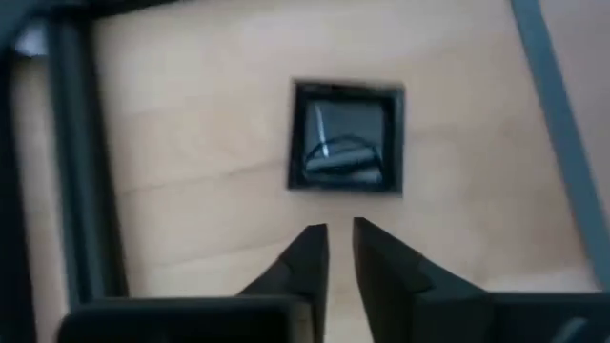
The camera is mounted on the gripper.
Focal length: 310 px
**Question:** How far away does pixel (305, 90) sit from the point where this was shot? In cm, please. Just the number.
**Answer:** 18.2

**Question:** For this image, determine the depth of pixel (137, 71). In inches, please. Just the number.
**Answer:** 7.2

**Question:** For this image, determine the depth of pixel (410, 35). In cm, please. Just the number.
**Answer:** 18.6

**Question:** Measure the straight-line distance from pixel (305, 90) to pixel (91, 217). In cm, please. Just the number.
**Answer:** 13.2

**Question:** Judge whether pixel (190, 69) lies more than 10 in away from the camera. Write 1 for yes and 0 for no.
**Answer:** 0

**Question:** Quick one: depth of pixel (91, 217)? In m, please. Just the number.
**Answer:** 0.155

